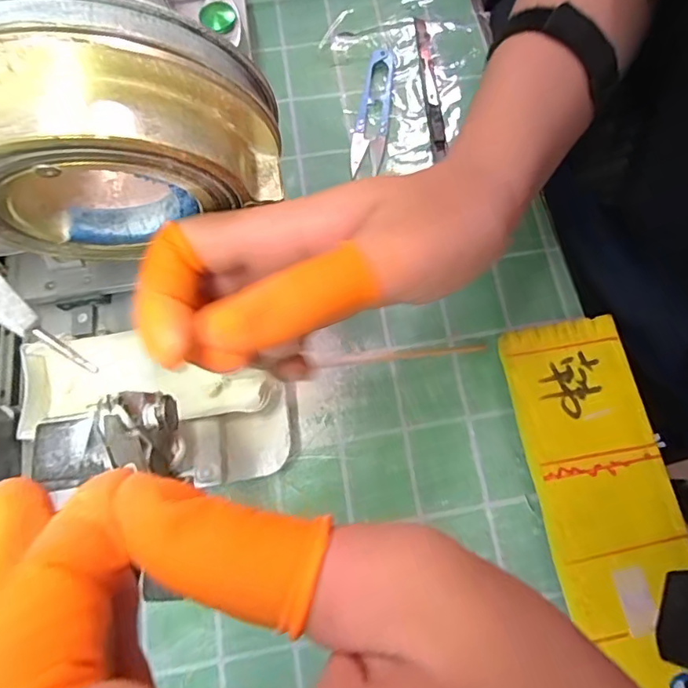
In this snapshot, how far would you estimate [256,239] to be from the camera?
17.3 centimetres

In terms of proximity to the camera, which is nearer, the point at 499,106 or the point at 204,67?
the point at 204,67

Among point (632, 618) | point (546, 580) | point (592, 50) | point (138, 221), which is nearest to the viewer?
point (138, 221)

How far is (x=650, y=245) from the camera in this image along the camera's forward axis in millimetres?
288

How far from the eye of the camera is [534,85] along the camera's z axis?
232 millimetres

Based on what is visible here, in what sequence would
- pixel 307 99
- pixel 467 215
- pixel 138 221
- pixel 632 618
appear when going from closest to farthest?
pixel 467 215 → pixel 138 221 → pixel 632 618 → pixel 307 99

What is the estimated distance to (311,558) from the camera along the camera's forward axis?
0.110 metres

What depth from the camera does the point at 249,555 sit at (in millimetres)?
111

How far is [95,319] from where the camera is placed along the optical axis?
0.985ft

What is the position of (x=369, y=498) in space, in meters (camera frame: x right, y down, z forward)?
(0.016, 0.084, 0.301)

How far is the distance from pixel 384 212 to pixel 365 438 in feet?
0.567

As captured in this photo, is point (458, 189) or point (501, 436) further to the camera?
point (501, 436)

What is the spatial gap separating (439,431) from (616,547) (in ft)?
0.340

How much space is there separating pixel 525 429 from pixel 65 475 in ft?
0.709

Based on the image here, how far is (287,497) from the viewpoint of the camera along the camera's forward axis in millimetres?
301

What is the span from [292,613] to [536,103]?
0.777 feet

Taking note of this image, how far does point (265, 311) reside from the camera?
0.153 meters

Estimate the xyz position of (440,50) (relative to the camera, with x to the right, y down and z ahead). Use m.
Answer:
(0.075, -0.224, 0.348)

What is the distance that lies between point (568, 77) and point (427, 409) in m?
0.198

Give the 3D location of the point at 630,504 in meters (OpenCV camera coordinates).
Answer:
(0.151, 0.081, 0.273)

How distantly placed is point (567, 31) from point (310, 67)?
191 millimetres

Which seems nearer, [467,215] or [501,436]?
[467,215]

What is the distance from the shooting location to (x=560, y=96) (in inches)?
9.12
